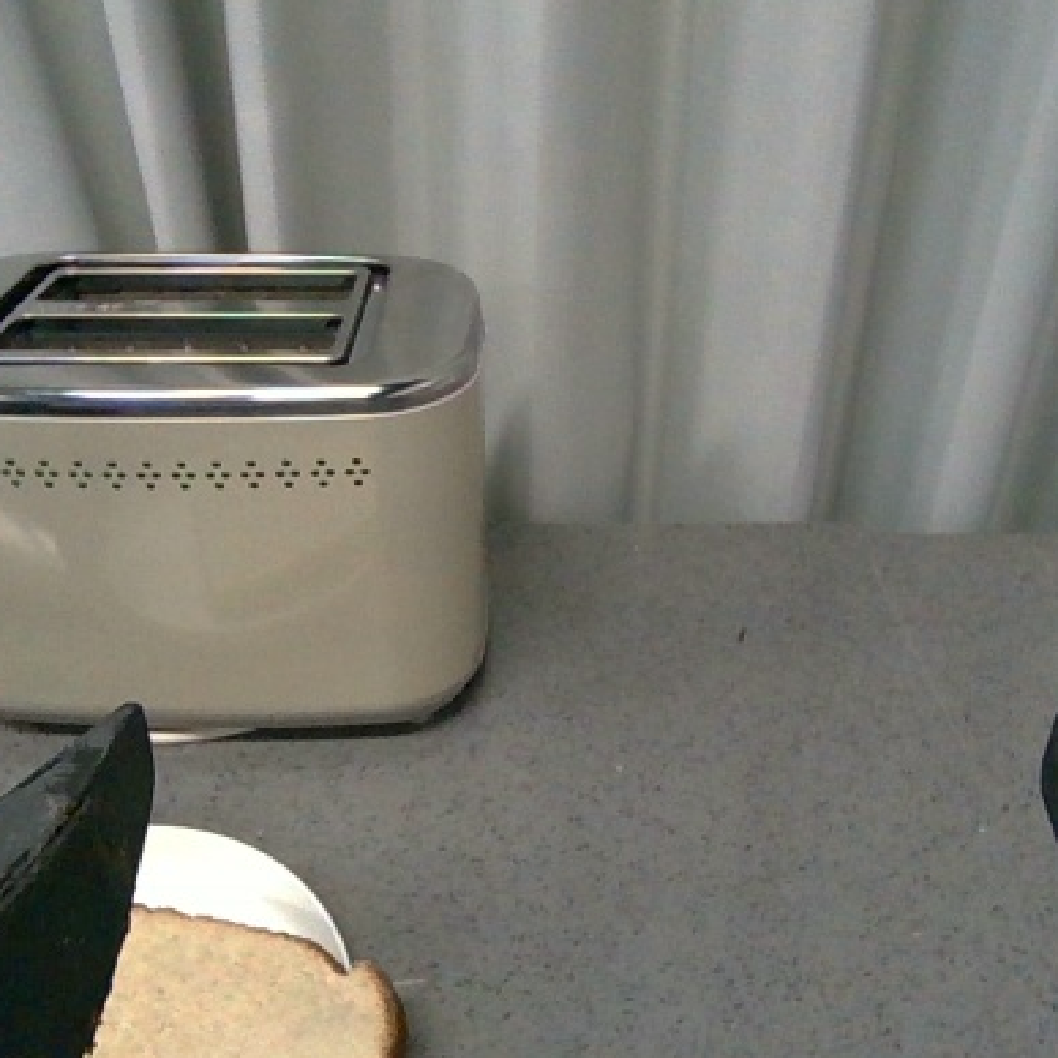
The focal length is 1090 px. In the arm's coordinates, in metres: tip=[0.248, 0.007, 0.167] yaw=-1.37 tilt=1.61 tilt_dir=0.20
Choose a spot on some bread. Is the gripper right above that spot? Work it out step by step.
Bread: pixel (233, 1023)
Spot straight below the gripper: below the image
Gap right in the image ~ -0.098 m
Gap up in the image ~ 0.155 m
Image right, in the arm's axes = (cos(yaw), sin(yaw)) = (cos(-1.37), sin(-1.37)) = (0.199, -0.980)
Image up, in the arm's axes = (-sin(yaw), cos(yaw)) = (0.980, 0.199)
Move = gap right * image right + gap up * image up = -0.098 * (0.199, -0.980) + 0.155 * (0.980, 0.199) = (0.132, 0.127) m
New position = tip + move = (0.248, 0.007) + (0.132, 0.127) = (0.380, 0.134) m
Distance to move = sqrt(0.132**2 + 0.127**2) = 0.183 m
Lined up (within 0.02 m)? 0.183 >= 0.02, so no
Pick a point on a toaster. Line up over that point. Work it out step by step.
Toaster: pixel (186, 475)
Spot straight below the gripper: below the image
Gap right in the image ~ -0.125 m
Gap up in the image ~ 0.292 m
Image right, in the arm's axes = (cos(yaw), sin(yaw)) = (cos(-1.37), sin(-1.37)) = (0.199, -0.980)
Image up, in the arm's axes = (-sin(yaw), cos(yaw)) = (0.980, 0.199)
Move = gap right * image right + gap up * image up = -0.125 * (0.199, -0.980) + 0.292 * (0.980, 0.199) = (0.261, 0.181) m
New position = tip + move = (0.248, 0.007) + (0.261, 0.181) = (0.509, 0.188) m
Distance to move = sqrt(0.261**2 + 0.181**2) = 0.318 m
Lined up before the move (within 0.02 m)? 0.318 >= 0.02, so no
